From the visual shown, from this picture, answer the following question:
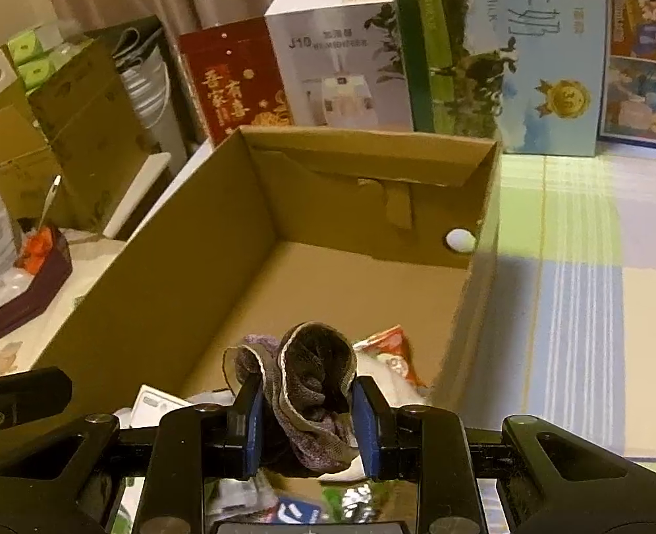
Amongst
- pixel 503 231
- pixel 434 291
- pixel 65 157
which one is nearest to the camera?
pixel 434 291

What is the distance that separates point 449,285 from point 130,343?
9.87 inches

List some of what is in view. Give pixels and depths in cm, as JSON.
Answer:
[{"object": "bunched dark cloth", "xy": [311, 387], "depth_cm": 13.4}]

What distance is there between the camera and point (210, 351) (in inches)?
15.64

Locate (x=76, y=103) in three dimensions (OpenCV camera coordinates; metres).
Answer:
(-0.613, -0.402, 1.051)

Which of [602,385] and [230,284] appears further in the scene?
[230,284]

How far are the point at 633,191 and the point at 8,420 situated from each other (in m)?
0.531

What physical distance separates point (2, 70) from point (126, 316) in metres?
1.364

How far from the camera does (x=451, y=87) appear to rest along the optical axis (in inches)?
18.38

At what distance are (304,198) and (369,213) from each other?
6.0 centimetres

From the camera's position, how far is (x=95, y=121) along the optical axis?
1.130m

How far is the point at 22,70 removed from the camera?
1135mm

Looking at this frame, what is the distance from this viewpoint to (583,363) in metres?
0.324

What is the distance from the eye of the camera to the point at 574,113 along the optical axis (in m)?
0.447

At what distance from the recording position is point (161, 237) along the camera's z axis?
0.333 meters

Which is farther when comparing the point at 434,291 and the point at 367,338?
the point at 434,291

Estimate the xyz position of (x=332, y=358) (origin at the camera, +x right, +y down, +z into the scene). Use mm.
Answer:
(1, 26, 141)

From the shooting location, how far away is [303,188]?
412mm
